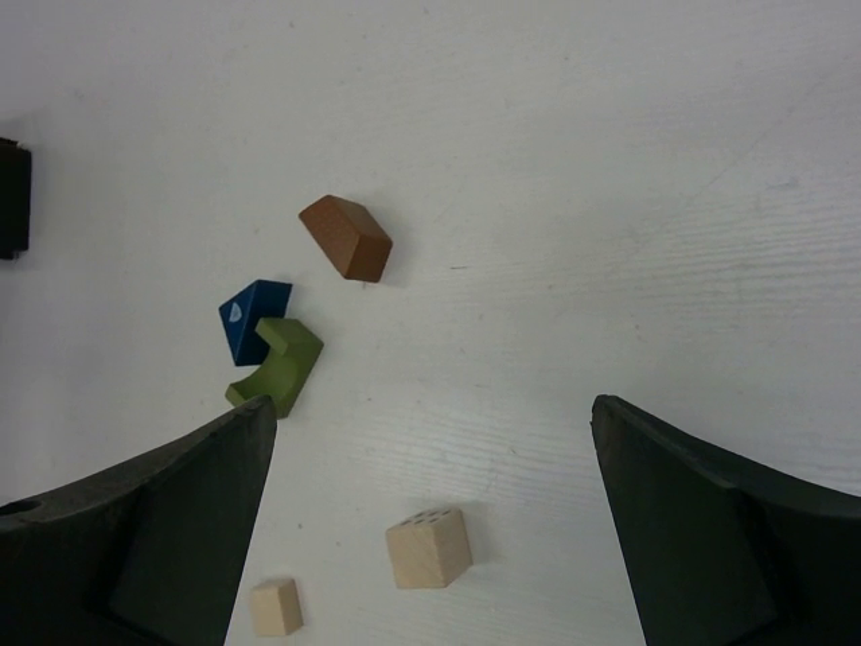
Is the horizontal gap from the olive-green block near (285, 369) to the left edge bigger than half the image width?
no
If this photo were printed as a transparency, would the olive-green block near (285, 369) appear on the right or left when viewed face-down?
right
